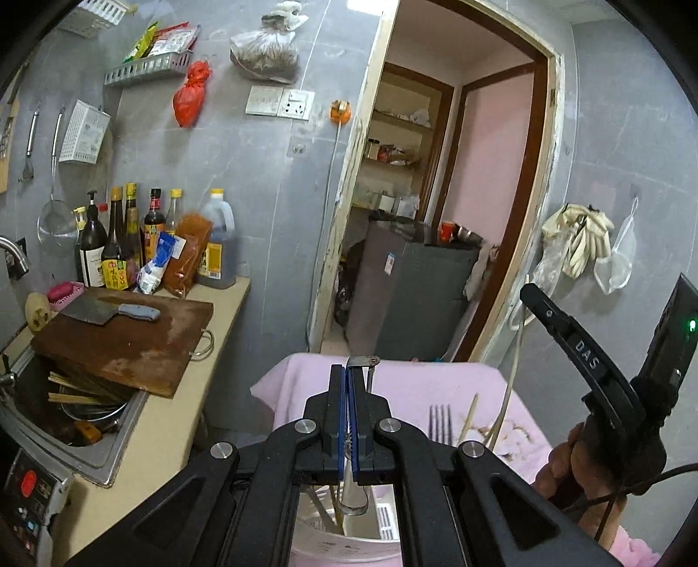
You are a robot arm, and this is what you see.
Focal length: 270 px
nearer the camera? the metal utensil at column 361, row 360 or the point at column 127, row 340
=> the metal utensil
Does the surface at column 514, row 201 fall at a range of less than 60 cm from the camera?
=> no
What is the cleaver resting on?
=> The cleaver is resting on a brown wooden chopping board.
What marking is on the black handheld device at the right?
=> The white letters "DAS"
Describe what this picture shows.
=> A black gripper is held over a container of utensils by a table with a pink cover, in a small kitchen with a counter, sink, bottles and an open doorway.
